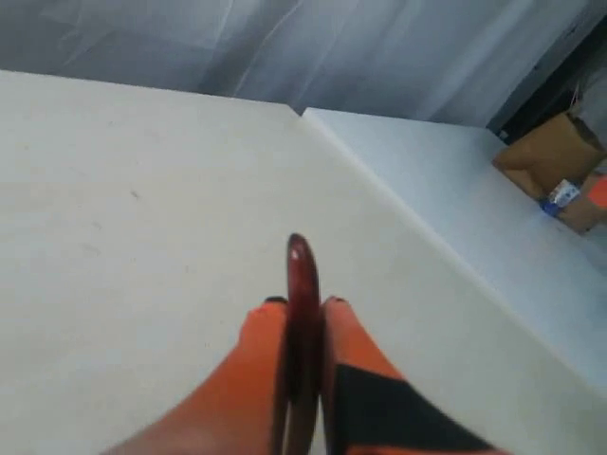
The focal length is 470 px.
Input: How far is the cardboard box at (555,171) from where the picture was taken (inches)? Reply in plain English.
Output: The estimated depth of the cardboard box at (555,171) from the camera is 51.3 inches.
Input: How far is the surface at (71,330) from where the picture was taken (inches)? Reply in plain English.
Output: The estimated depth of the surface at (71,330) from the camera is 11.2 inches.
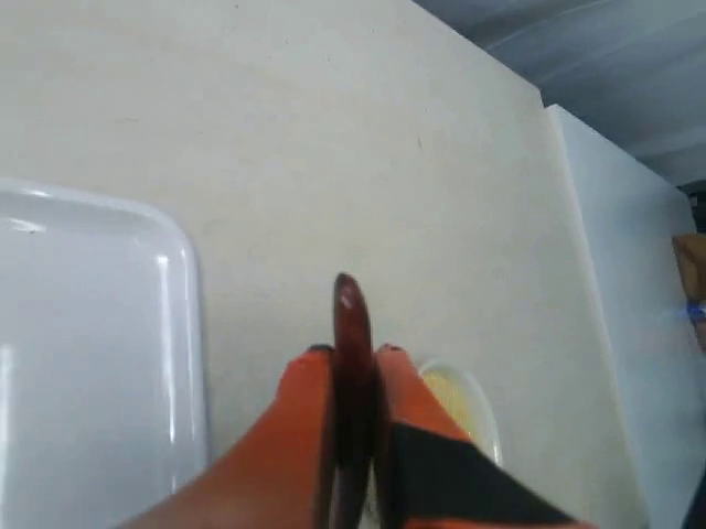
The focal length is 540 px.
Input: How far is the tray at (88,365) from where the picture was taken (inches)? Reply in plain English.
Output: The estimated depth of the tray at (88,365) from the camera is 9.3 inches.
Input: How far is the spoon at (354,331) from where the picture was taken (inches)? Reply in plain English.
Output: The estimated depth of the spoon at (354,331) from the camera is 4.1 inches.
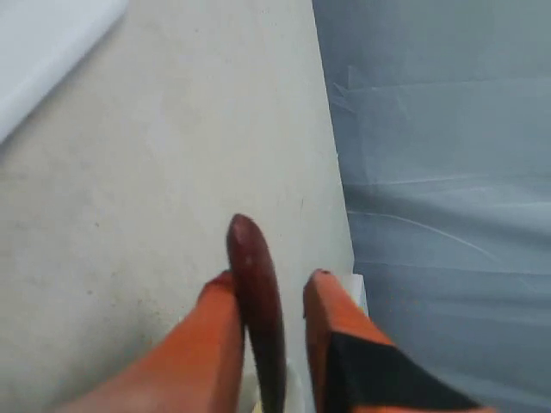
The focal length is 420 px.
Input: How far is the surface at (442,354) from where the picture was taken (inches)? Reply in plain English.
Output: The estimated depth of the surface at (442,354) from the camera is 50.2 inches.
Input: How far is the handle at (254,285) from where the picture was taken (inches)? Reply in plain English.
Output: The estimated depth of the handle at (254,285) from the camera is 4.1 inches.
